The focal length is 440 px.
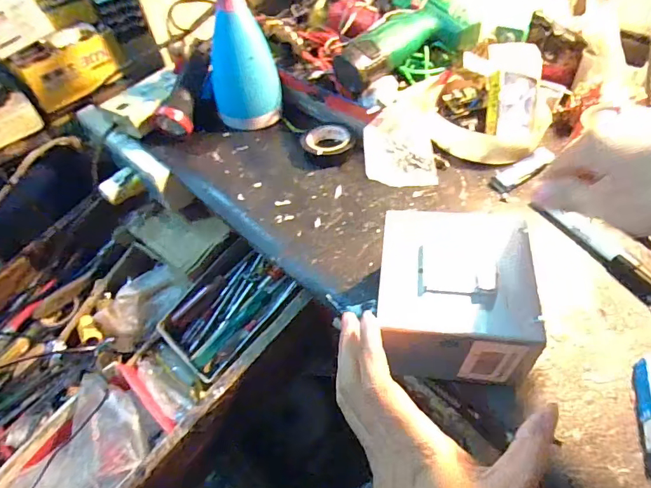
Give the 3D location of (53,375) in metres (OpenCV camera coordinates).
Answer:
(-0.336, 0.163, 0.557)

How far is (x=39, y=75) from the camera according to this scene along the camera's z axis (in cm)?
61.3

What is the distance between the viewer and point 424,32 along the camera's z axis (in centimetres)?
50.9

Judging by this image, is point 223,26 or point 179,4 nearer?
point 223,26

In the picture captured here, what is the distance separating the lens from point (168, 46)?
63.9 centimetres

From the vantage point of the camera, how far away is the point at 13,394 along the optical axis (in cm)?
57.1

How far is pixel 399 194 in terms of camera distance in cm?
47.2

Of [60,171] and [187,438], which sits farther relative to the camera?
[60,171]

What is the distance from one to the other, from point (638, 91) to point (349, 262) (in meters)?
0.395

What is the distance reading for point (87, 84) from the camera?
0.650m

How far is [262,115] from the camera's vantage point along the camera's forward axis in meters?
0.551

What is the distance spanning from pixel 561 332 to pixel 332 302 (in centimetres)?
19.6

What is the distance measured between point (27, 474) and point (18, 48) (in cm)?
51.7

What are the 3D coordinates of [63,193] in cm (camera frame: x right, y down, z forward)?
(-35.6, -6.9, 61.3)

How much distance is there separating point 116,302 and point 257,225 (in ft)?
0.722

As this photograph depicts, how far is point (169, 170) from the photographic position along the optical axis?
52.9 cm

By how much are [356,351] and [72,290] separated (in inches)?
20.73

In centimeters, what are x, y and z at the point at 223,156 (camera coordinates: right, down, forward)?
(-12.4, -10.6, 54.0)

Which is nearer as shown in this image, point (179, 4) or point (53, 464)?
point (53, 464)

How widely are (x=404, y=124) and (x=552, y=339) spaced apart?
0.275 metres

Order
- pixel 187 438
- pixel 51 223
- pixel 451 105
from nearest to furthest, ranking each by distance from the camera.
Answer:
1. pixel 187 438
2. pixel 451 105
3. pixel 51 223

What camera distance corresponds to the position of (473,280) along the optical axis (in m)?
0.301

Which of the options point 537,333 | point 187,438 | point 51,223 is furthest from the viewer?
point 51,223
